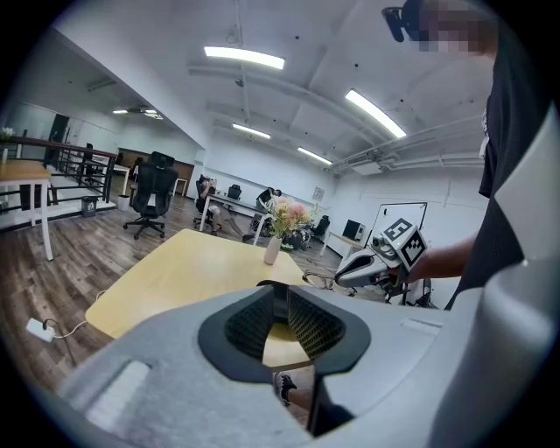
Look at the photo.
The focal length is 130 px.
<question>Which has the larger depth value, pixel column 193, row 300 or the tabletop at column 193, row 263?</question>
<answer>the tabletop at column 193, row 263</answer>
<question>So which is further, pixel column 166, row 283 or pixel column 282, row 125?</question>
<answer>pixel column 282, row 125</answer>
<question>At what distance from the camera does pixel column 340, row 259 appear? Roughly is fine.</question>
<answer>4.0 m</answer>
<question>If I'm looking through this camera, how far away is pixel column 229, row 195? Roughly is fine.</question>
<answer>4.8 m</answer>
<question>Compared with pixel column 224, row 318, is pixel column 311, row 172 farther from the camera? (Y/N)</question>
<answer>Y</answer>
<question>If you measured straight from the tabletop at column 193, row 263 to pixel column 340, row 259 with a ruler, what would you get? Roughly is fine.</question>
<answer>4.4 m</answer>
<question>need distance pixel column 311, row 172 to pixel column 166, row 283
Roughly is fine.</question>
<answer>5.9 m</answer>
